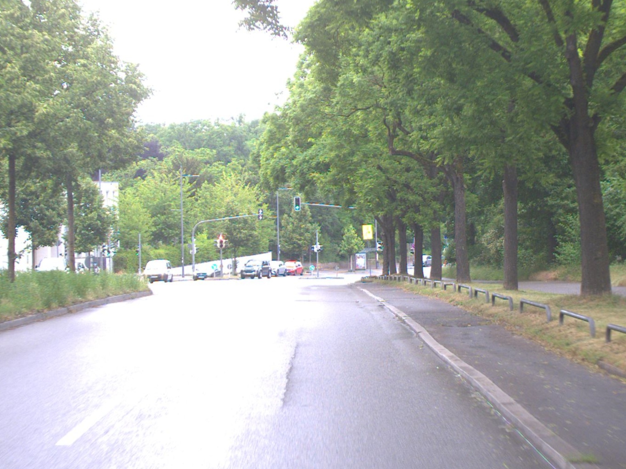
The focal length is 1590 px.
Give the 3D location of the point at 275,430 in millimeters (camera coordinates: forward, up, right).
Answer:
(11760, -1440, -275)

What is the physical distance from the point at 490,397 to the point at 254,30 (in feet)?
36.8

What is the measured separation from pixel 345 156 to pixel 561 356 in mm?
40165

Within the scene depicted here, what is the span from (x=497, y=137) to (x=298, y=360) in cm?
971

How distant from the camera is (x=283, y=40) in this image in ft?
78.5

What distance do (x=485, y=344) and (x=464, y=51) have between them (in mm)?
5572

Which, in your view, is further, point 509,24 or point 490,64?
point 509,24

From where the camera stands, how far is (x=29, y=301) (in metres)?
28.5

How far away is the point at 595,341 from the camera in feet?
62.0

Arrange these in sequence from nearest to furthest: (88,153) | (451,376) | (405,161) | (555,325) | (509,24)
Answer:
1. (451,376)
2. (555,325)
3. (509,24)
4. (88,153)
5. (405,161)

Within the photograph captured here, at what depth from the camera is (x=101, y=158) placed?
3558cm

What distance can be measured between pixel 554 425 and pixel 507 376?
410 centimetres

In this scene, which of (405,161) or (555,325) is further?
(405,161)

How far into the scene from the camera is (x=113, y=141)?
35119mm

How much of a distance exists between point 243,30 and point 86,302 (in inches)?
394

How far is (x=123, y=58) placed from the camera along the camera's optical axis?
110 ft

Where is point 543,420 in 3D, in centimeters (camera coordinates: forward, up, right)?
(1180, -137, 171)

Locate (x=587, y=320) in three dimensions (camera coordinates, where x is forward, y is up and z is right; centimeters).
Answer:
(2154, -115, 371)

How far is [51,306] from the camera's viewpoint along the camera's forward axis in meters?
29.1

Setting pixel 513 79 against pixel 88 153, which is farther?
pixel 88 153

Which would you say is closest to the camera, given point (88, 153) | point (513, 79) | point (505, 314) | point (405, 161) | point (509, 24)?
point (513, 79)

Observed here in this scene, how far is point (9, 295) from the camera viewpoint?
25310 millimetres

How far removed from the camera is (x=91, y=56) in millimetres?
41258
